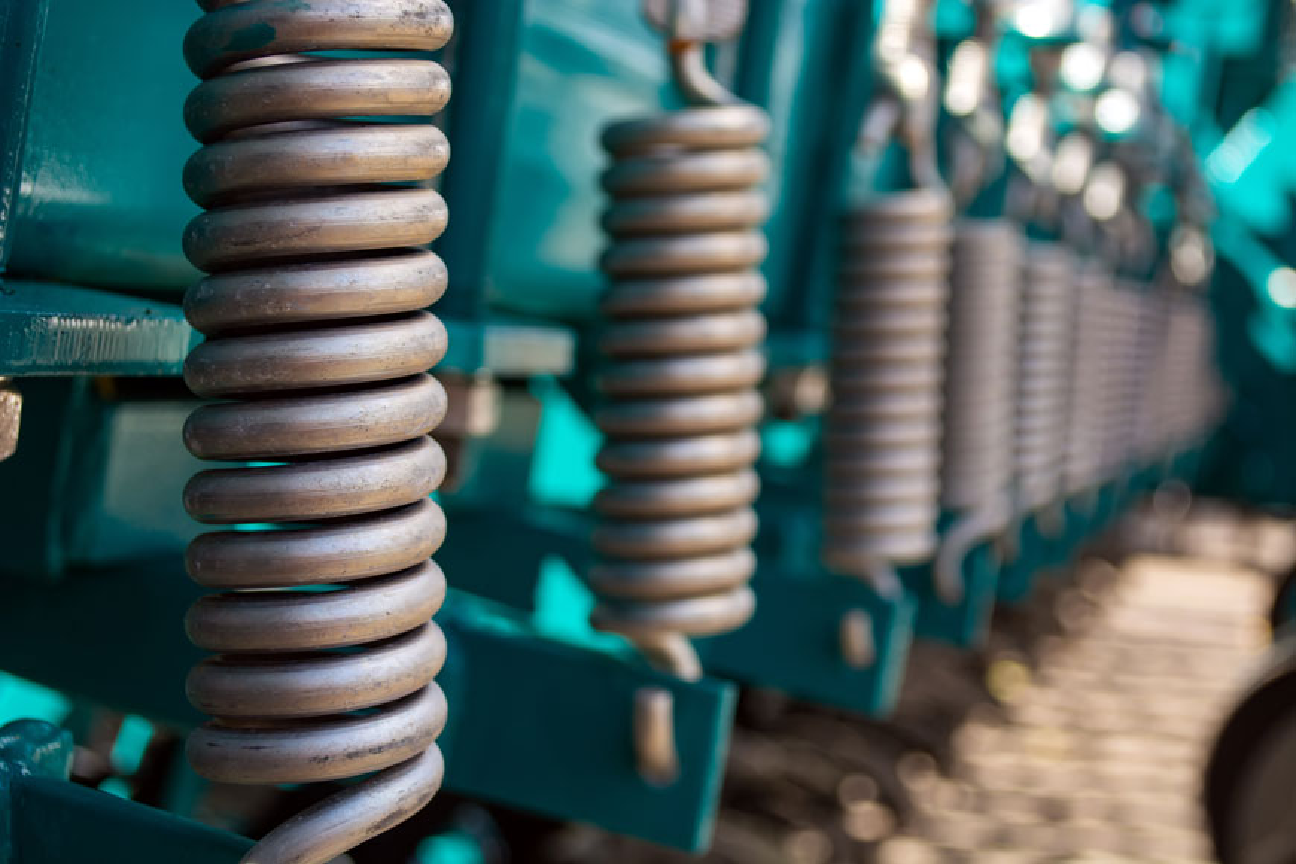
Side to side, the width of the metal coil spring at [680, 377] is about 46 mm.
